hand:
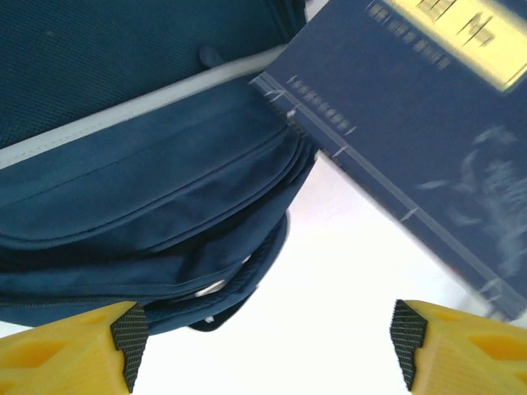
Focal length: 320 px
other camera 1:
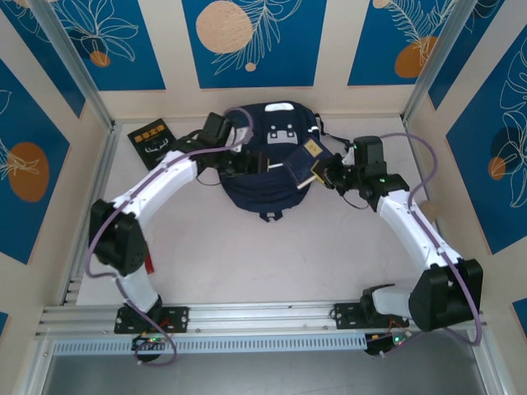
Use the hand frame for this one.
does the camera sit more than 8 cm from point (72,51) Yes
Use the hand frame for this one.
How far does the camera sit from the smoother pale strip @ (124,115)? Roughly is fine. 19 cm
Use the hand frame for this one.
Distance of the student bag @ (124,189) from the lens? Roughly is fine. 19 cm
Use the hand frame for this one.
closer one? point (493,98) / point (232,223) Point (493,98)
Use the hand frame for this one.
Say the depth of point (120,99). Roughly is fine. 19 cm
